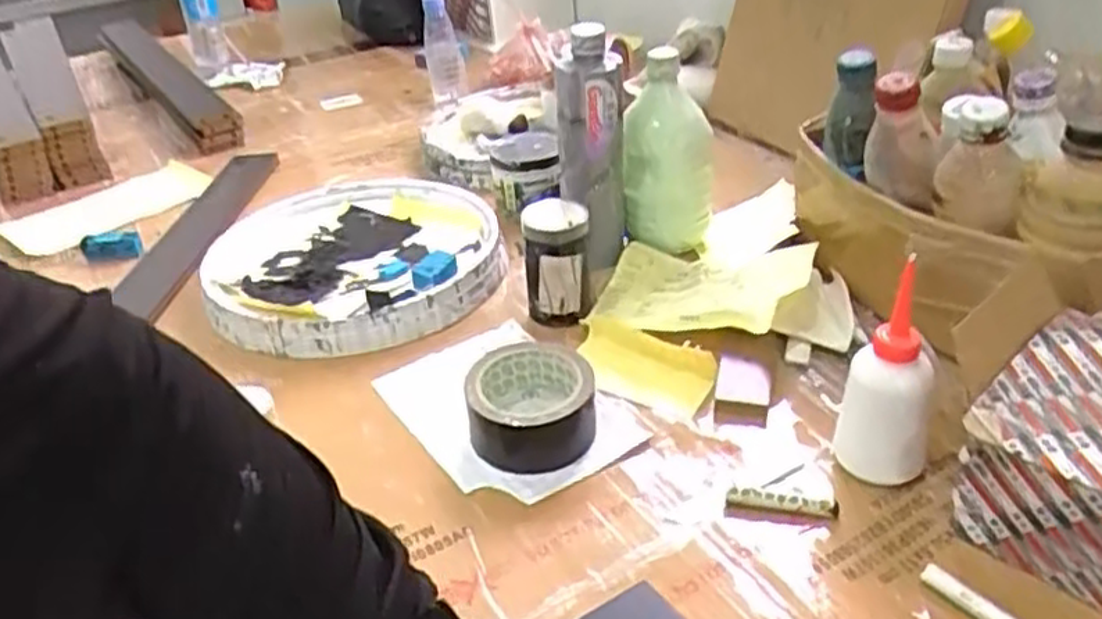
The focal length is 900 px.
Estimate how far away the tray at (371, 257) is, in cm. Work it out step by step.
Edge pixels: (201, 299), (502, 238)
Real size: about 29.4 cm
Size in the image = sqrt((502 - 201)^2 + (299 - 238)^2) = 307 px
Depth = focal length * real size / size in the image = 900 * 29.4 / 307 = 86.2 cm
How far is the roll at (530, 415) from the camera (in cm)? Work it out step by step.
Edge pixels: (466, 409), (596, 409)
Real size: about 9.8 cm
Size in the image = 596 - 466 = 130 px
Depth = focal length * real size / size in the image = 900 * 9.8 / 130 = 67.8 cm
